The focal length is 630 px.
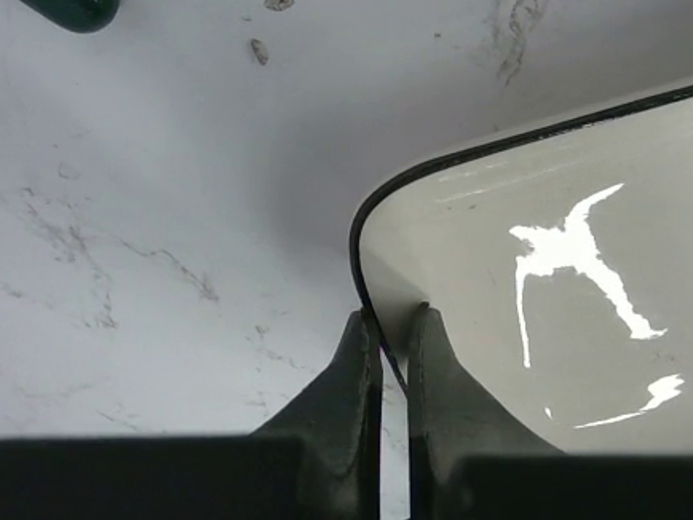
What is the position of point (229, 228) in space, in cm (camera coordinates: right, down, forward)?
(-2.9, -0.8, 15.9)

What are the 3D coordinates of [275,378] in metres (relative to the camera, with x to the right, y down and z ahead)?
(-0.022, 0.037, 0.198)

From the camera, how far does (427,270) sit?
0.489 ft

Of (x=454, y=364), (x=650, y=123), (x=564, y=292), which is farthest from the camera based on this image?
(x=564, y=292)

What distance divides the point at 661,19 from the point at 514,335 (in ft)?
0.282

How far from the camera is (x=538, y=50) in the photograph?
12.6cm

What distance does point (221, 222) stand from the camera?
0.517ft

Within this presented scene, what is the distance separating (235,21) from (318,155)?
3.4cm

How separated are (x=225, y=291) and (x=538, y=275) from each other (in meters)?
0.083

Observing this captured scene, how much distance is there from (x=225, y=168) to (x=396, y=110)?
4.2 cm

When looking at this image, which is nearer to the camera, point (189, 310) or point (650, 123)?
point (650, 123)

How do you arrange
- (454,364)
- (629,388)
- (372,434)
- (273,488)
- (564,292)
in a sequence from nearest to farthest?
(273,488), (372,434), (454,364), (564,292), (629,388)

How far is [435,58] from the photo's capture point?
12.8cm

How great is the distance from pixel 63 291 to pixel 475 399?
126 mm

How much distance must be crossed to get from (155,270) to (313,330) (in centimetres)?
4.6

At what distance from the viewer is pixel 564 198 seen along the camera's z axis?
14.0cm

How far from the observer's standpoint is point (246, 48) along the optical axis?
0.128 m

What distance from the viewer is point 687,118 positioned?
0.127m

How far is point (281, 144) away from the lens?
142 millimetres

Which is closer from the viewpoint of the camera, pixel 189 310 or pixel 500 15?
pixel 500 15

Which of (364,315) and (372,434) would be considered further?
(364,315)

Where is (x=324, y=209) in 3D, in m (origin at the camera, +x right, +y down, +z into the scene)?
(-0.005, -0.012, 0.154)

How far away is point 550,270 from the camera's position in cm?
15.3
